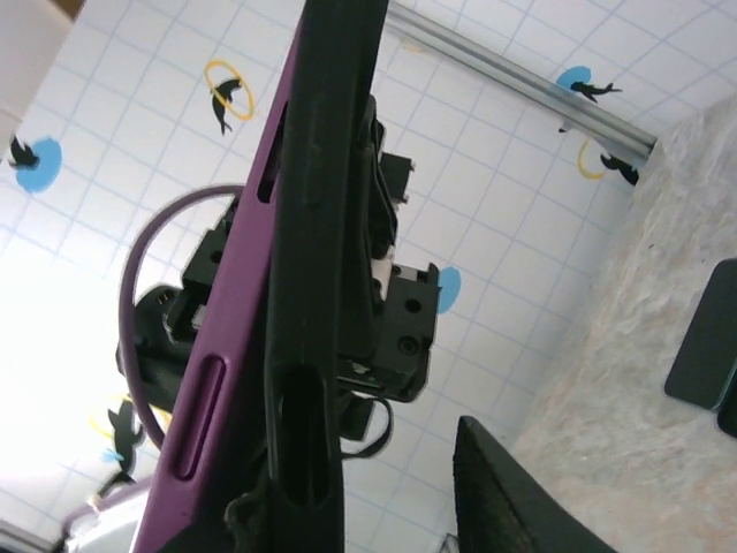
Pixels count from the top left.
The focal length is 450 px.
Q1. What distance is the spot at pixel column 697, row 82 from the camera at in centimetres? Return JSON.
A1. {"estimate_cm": 60.1}

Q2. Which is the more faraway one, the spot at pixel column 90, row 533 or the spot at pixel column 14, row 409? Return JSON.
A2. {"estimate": "spot at pixel column 14, row 409"}

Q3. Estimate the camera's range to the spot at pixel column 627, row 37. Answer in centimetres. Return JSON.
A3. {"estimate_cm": 58.7}

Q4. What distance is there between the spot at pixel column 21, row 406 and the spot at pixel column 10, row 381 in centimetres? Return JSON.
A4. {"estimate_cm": 4.3}

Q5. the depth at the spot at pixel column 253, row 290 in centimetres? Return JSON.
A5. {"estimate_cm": 7.4}

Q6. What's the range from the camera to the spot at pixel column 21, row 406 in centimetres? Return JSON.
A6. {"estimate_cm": 72.4}

